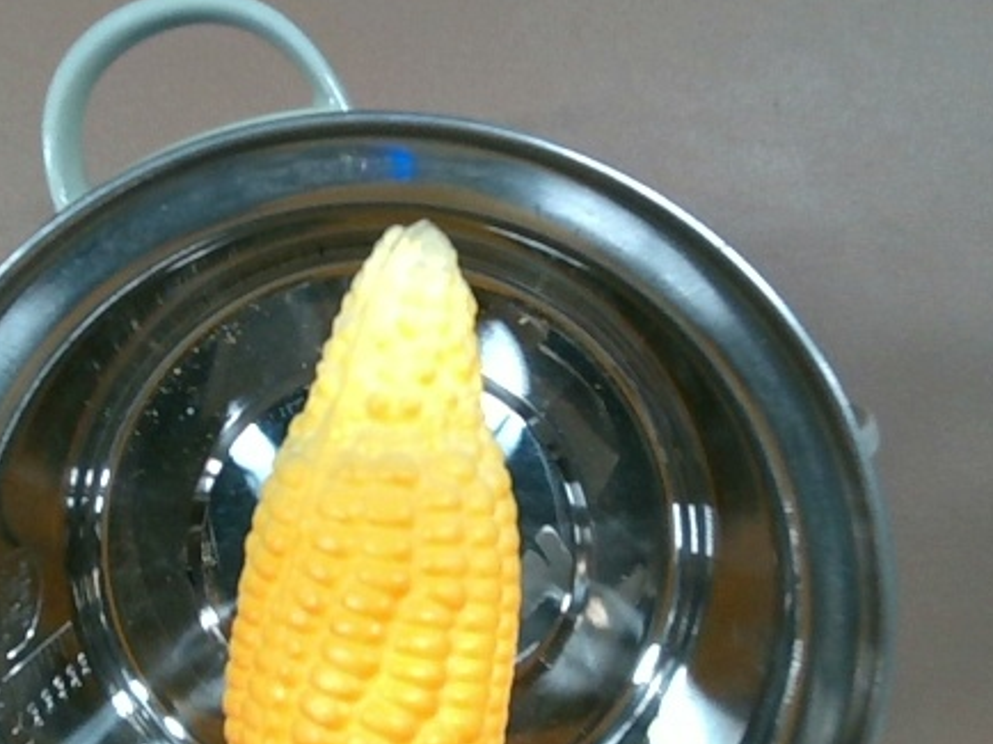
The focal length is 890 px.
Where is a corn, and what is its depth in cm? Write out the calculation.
Position in the image: (378, 589)
Edges: (239, 599), (516, 633)
Size in the image = √((516 − 239)² + (633 − 599)²) = 279 px
Actual size ≈ 4.0 cm
Depth = focal length × actual size ÷ size in the image = 890 × 4.0 ÷ 279 = 12.8 cm
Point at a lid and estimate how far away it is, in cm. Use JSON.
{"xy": [88, 433], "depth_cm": 24.3}
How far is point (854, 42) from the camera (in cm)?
31.0
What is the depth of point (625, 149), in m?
0.314
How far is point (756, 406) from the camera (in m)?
0.199
